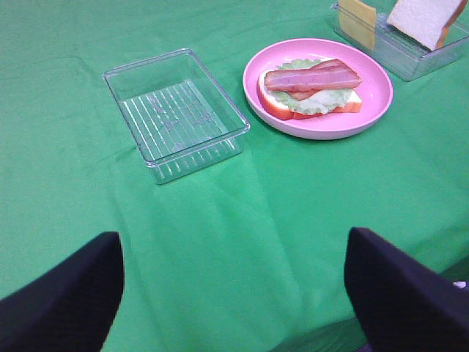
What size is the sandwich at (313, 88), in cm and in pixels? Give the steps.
Physical span ≈ 14.2 cm
Edge pixels: (257, 92), (358, 85)
Span in the image = sqrt((358 - 257)^2 + (92 - 85)^2) = 101 px
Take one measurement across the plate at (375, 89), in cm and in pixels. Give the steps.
Physical span ≈ 20.8 cm
Edge pixels: (243, 88), (392, 88)
Span in the image = 392 - 243 = 149 px
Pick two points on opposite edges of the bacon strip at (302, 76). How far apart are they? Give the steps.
Physical span ≈ 13.2 cm
Edge pixels: (264, 79), (355, 72)
Span in the image = sqrt((355 - 264)^2 + (79 - 72)^2) = 91 px
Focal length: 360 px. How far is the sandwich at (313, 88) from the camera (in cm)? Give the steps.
Depth = focal length * physical span / span in the image = 360 * 14.2 / 101 = 50.6 cm
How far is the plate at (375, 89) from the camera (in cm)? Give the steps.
Depth = focal length * physical span / span in the image = 360 * 20.8 / 149 = 50.3 cm
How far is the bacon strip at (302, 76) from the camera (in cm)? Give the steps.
Depth = focal length * physical span / span in the image = 360 * 13.2 / 91 = 52.2 cm
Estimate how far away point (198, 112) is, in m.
0.521
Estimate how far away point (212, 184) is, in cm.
43.9
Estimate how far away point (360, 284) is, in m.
0.110
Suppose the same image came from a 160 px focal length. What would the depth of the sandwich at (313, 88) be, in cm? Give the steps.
Depth = focal length * physical span / span in the image = 160 * 14.2 / 101 = 22.5 cm
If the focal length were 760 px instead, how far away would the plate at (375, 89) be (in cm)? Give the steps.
Depth = focal length * physical span / span in the image = 760 * 20.8 / 149 = 106.1 cm
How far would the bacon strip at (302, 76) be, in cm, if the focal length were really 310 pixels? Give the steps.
Depth = focal length * physical span / span in the image = 310 * 13.2 / 91 = 45.0 cm
